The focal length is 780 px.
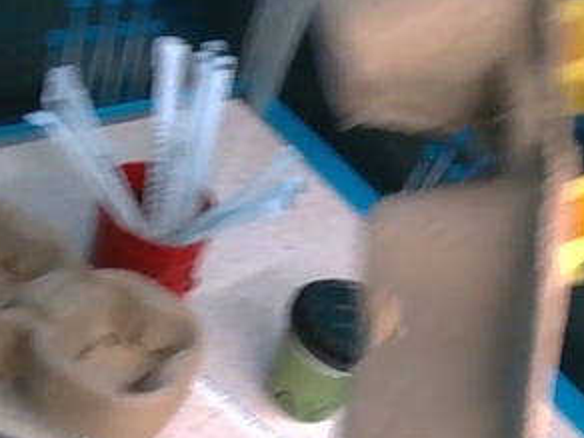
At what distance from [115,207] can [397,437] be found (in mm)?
489

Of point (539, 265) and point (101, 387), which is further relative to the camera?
point (101, 387)

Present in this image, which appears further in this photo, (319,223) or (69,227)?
(319,223)

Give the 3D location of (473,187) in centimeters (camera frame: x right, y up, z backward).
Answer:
(4.0, 0.7, -16.9)

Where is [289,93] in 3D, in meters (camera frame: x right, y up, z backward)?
(-0.001, 0.158, -1.027)

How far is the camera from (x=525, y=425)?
14.6 cm

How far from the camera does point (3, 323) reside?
522mm

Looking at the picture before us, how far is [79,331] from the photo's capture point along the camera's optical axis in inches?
22.00

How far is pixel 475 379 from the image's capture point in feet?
0.52

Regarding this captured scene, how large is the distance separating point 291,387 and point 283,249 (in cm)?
22.0

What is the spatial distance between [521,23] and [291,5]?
826mm

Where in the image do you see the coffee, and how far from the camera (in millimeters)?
(321, 353), 576 millimeters

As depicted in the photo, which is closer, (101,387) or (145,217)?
(101,387)

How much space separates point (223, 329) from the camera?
71.0 centimetres

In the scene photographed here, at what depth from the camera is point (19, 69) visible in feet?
2.61

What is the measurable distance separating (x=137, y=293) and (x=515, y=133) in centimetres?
44.5

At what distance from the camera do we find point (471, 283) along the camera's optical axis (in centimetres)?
16.2

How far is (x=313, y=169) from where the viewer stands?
95.7 centimetres
